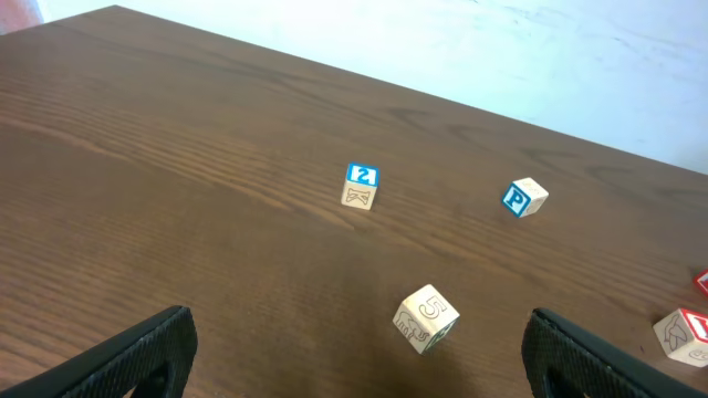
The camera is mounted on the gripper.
| tool tip to the stray block @ (x=682, y=327) (cm) | 32.6 |
